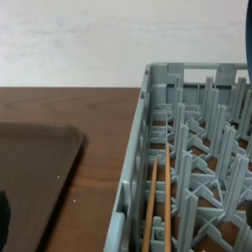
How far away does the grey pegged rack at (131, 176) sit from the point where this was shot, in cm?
21
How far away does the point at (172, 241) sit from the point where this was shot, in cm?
25
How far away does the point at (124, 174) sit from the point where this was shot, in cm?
21
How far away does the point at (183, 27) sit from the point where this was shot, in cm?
53
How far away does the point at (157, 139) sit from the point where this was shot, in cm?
40
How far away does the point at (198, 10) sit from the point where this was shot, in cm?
51
